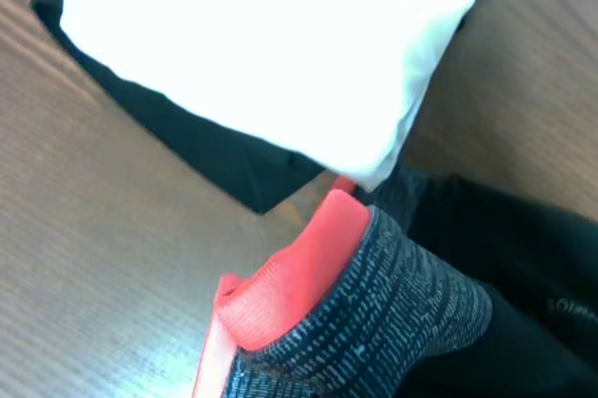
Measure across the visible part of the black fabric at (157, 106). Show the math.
True span ≈ 15.3 cm
Edge pixels: (57, 42), (292, 192)
Apparent span = √((292 − 57)² + (192 − 42)²) = 279 px
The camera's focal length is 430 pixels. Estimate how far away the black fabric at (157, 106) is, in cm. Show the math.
Distance = focal length × true span / apparent span = 430 × 15.3 / 279 = 23.6 cm
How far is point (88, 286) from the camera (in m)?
0.232
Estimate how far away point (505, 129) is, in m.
0.274
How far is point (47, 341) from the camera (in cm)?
22.7
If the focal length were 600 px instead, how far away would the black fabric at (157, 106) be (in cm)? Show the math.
Distance = focal length × true span / apparent span = 600 × 15.3 / 279 = 32.9 cm
